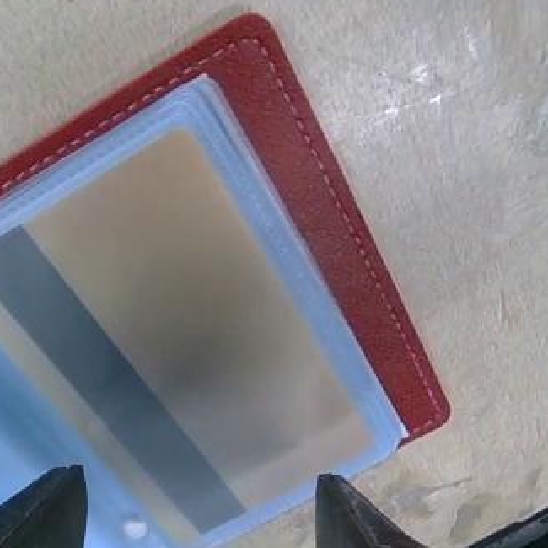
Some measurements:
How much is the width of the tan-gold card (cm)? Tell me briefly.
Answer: 5.6 cm, roughly.
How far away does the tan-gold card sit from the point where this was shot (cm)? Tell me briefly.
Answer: Somewhere near 15.9 cm.
